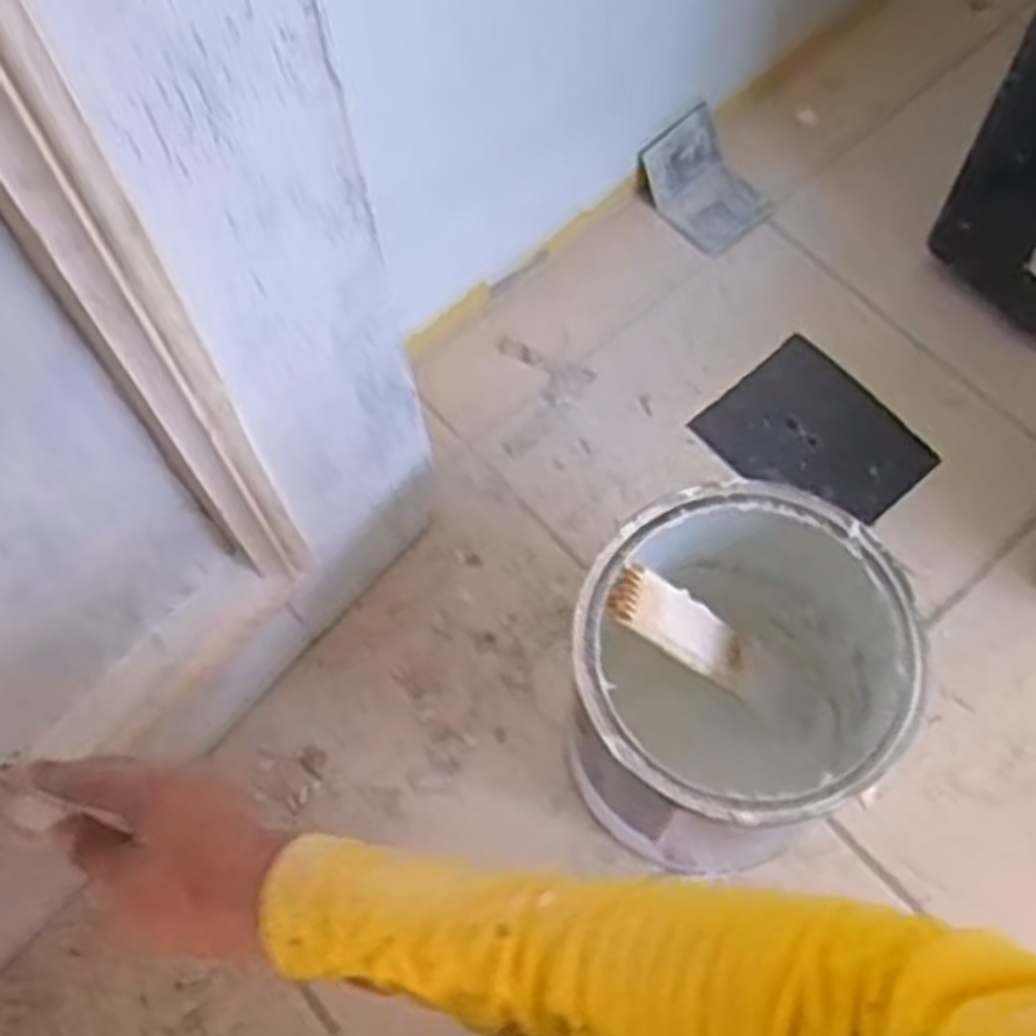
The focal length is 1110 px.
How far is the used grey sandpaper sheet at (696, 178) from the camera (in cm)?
85.7
